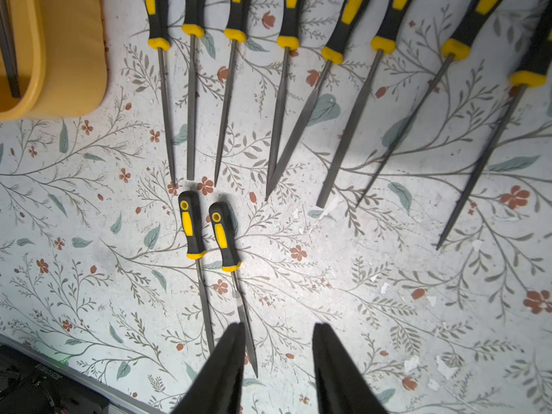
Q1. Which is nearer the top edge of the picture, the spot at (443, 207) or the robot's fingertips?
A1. the spot at (443, 207)

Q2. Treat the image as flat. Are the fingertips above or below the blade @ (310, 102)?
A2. below

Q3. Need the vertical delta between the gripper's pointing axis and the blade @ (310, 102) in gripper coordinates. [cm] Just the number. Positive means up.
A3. 7.2

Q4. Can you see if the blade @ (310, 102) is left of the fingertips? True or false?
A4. false

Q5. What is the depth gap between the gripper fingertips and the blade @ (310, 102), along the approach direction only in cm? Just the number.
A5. 13.6

